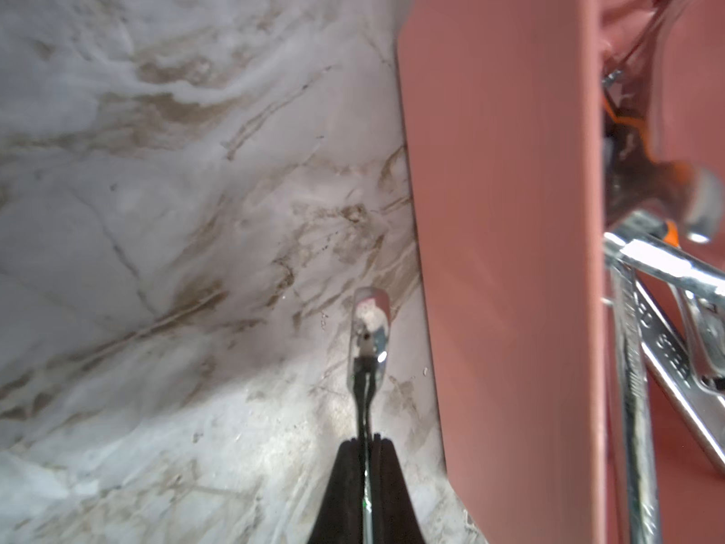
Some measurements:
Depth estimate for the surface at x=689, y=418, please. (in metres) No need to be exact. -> 0.14m
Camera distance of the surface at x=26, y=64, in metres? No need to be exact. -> 0.09m
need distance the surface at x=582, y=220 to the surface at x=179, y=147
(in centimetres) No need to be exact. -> 12cm
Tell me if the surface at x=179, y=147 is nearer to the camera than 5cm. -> no
